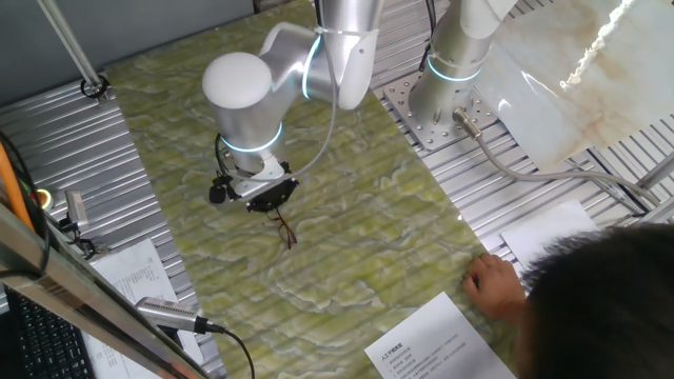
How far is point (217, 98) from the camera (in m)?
0.652
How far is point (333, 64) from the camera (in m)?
0.711
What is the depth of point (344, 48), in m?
0.700
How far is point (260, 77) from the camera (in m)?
0.644
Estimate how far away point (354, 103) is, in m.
0.742
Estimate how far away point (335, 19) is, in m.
0.688
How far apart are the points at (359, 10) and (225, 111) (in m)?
0.233
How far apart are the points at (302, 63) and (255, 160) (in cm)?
17.7
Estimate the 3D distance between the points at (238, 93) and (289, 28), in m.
0.167
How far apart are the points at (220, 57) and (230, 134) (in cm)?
12.3
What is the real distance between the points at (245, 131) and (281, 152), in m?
0.117
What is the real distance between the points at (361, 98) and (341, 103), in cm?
3.5
